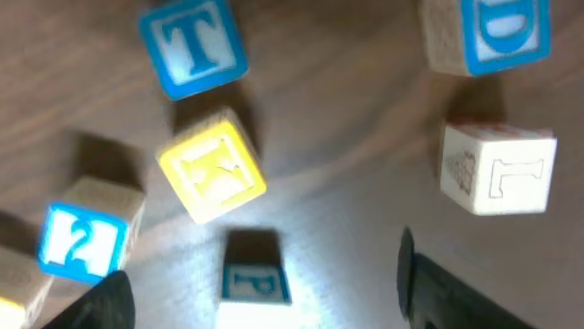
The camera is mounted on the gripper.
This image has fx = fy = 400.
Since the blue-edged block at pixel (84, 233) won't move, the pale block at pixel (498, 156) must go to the left in the image to meet it.
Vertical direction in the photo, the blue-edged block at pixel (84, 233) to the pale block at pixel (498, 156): up.
